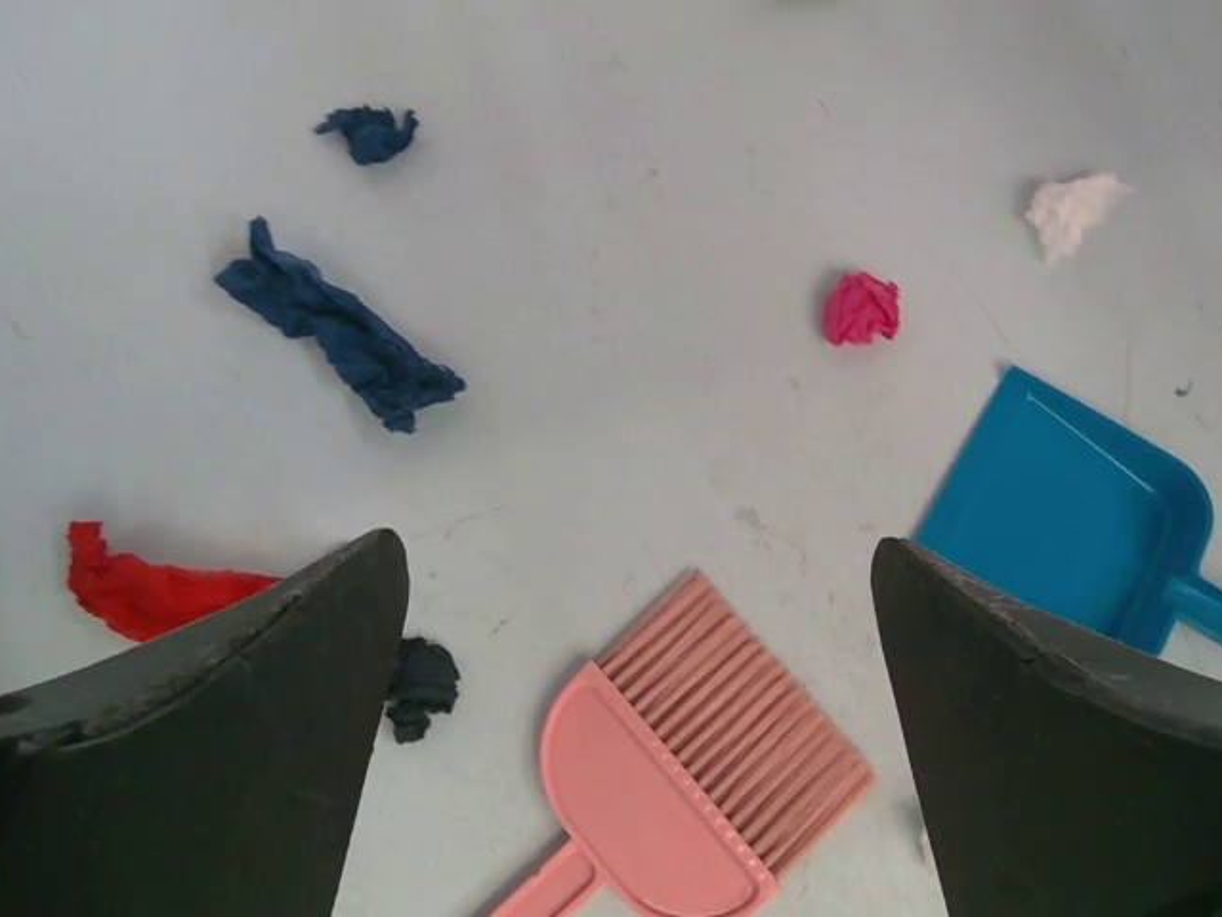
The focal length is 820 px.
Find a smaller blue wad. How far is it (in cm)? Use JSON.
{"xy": [371, 132], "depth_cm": 41.2}
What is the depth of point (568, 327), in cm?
40.2
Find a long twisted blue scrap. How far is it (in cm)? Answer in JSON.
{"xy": [337, 323], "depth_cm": 38.2}
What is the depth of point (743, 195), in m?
0.43
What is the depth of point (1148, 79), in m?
0.47
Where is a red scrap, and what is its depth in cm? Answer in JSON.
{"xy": [144, 589], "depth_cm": 33.4}
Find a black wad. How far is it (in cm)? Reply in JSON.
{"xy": [422, 684], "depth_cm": 34.0}
